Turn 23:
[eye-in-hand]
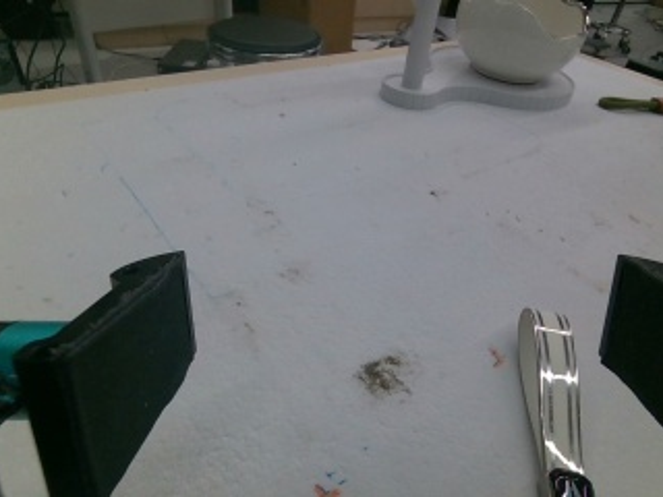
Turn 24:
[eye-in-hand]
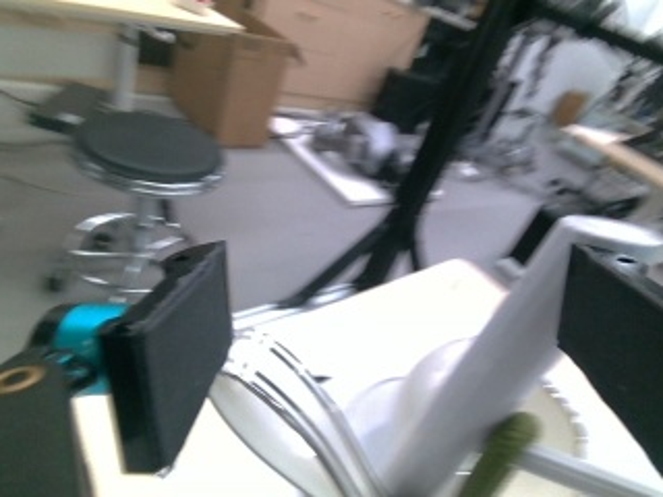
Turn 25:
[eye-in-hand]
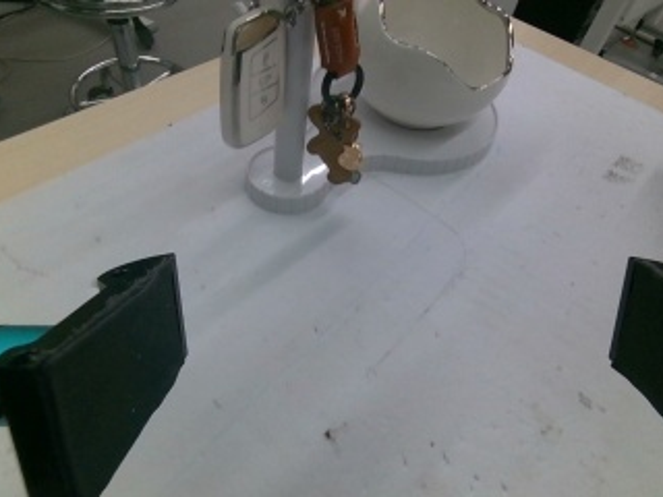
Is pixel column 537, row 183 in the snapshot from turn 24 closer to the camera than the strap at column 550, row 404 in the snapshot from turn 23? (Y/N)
N.
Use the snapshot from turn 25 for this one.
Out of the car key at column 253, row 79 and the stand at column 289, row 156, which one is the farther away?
stand
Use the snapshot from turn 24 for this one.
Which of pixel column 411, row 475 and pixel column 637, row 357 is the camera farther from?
pixel column 411, row 475
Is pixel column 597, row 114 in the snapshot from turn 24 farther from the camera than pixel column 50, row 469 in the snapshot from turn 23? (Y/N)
Y.
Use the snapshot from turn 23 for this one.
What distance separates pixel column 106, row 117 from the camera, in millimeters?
357
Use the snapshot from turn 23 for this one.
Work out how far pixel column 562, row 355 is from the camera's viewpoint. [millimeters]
184
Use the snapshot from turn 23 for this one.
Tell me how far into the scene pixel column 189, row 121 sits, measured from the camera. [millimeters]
364
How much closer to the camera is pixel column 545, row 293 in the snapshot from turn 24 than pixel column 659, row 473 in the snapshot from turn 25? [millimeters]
135
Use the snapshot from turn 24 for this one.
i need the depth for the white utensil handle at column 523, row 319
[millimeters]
105
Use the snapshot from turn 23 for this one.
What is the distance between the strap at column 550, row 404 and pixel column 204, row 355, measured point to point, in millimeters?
142
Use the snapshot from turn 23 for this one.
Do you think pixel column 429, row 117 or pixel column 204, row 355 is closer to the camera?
pixel column 204, row 355
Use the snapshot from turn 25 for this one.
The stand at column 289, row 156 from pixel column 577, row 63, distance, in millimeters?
448
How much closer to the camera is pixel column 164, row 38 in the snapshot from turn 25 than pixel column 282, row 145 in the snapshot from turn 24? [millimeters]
744
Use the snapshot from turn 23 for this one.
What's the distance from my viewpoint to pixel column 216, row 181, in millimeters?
299
